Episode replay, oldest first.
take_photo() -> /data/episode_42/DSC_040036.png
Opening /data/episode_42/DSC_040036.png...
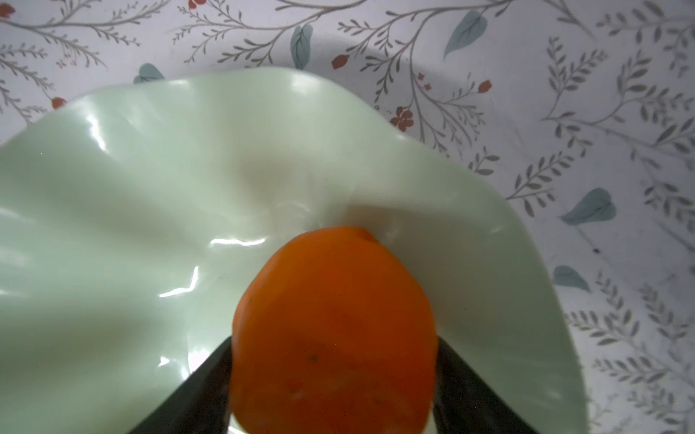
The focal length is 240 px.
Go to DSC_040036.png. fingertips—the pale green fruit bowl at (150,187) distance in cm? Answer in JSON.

{"value_cm": 9.6}

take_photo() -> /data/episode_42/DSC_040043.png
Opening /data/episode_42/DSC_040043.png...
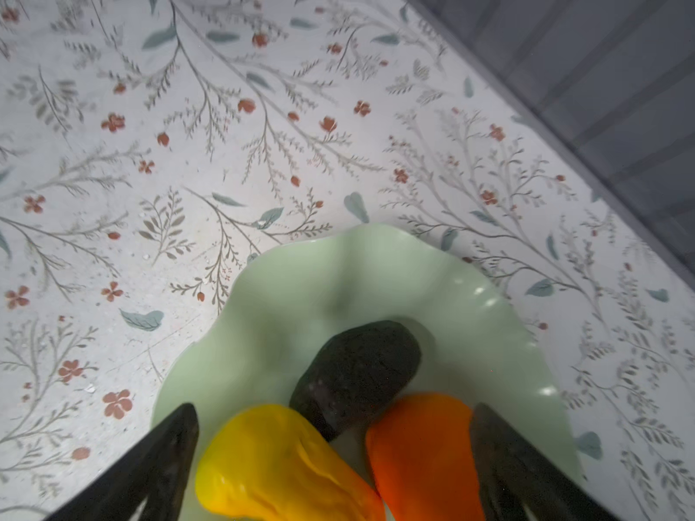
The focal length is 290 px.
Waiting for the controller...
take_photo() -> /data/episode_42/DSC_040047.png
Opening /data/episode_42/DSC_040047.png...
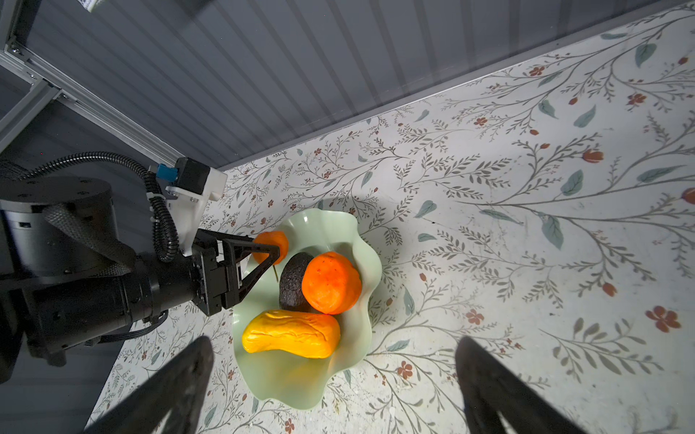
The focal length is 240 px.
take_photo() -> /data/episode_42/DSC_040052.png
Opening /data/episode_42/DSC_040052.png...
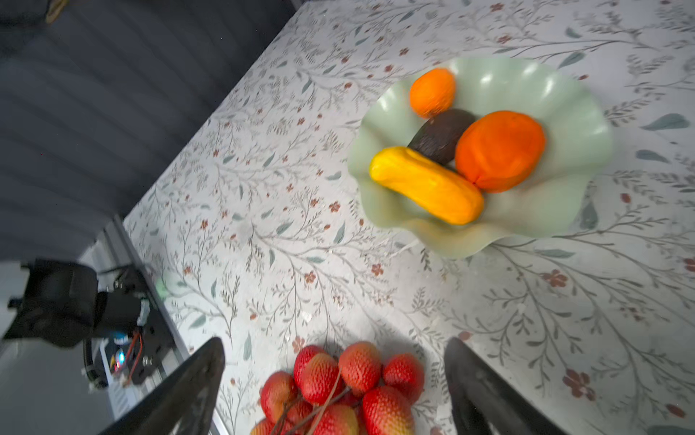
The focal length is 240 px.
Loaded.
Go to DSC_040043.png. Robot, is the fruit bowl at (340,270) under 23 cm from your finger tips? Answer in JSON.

{"value": true}

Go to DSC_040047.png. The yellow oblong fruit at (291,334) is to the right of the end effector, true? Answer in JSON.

{"value": false}

